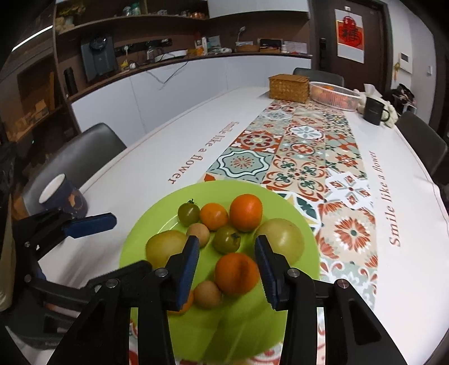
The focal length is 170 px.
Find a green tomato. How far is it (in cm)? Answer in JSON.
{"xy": [226, 239], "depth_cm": 17.3}
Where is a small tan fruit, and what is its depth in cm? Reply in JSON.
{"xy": [207, 294], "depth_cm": 13.0}
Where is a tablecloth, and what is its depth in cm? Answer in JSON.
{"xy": [280, 157], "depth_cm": 31.0}
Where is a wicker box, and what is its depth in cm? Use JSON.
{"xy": [289, 88], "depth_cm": 56.7}
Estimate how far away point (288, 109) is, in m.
0.523
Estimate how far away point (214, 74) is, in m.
1.378
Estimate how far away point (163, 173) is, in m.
0.315
